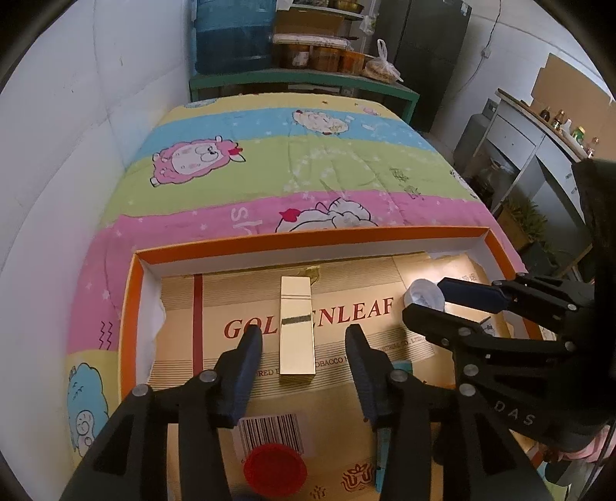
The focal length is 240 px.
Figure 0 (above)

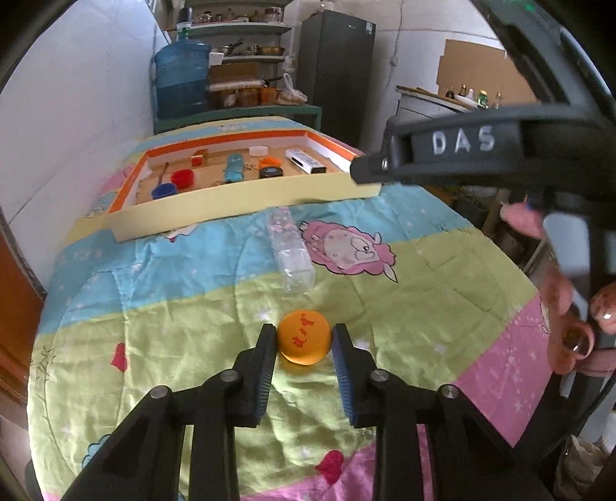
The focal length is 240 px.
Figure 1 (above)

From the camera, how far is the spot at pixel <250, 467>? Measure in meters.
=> 0.08 m
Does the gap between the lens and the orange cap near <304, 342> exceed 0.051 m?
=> yep
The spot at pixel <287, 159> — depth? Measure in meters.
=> 0.33 m
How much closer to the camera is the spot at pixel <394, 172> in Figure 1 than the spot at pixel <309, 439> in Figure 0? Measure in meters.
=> 0.03 m
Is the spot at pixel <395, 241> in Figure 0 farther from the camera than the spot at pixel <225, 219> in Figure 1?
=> nope
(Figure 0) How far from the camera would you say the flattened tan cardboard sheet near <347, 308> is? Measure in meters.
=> 0.15 m
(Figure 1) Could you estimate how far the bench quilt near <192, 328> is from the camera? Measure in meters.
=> 0.13 m
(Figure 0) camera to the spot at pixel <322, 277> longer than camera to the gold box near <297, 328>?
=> yep
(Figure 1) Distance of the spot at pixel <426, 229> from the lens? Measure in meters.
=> 0.23 m
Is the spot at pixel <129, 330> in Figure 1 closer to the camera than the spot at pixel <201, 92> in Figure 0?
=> yep
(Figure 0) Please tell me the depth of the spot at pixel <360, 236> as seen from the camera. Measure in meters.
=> 0.16 m
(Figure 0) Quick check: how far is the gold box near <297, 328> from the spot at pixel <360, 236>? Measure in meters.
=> 0.08 m
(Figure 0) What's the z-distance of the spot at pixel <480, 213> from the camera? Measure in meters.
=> 0.25 m
